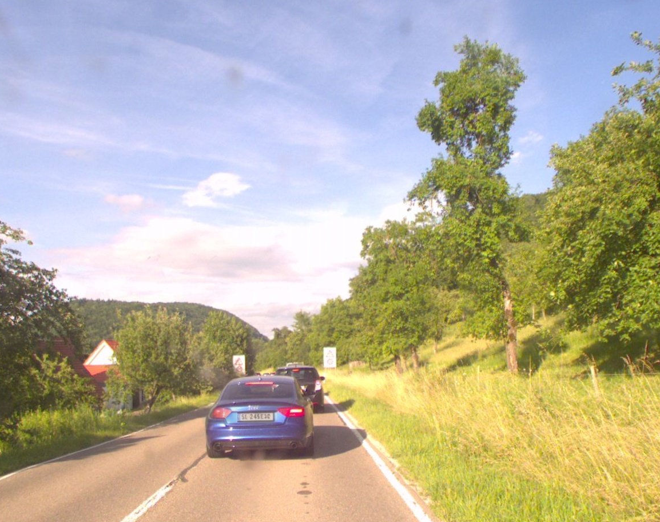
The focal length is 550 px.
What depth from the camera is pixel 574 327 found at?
13.1 m

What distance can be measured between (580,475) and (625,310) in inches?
261

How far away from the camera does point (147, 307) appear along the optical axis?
33.8 m

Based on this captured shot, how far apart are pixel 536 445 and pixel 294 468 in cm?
345

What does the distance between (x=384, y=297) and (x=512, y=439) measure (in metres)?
21.8

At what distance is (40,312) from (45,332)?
1.77 ft

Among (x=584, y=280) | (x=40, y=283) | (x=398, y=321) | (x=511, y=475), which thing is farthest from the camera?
(x=398, y=321)

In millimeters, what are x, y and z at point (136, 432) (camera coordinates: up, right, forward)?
(-4661, -5394, 14508)

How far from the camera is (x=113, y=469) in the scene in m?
8.12

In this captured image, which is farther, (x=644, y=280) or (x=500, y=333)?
(x=500, y=333)

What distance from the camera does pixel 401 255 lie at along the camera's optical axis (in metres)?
29.6

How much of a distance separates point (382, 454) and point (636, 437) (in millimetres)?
4505

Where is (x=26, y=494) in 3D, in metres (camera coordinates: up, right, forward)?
(-2.91, -3.91, 6.47)

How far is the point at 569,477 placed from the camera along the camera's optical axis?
5790 mm

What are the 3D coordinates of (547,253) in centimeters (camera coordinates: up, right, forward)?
(8, 489, 1319)

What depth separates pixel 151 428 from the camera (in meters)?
15.3

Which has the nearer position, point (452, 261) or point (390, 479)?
point (390, 479)

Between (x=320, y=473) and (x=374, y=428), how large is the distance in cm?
479

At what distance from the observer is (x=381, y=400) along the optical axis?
19.0 meters

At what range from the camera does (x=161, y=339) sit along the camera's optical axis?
31742mm

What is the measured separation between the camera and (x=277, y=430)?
8.20 metres

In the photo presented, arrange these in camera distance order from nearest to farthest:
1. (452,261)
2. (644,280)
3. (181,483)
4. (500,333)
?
(181,483) < (644,280) < (500,333) < (452,261)

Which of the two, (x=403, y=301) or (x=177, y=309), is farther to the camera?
(x=177, y=309)
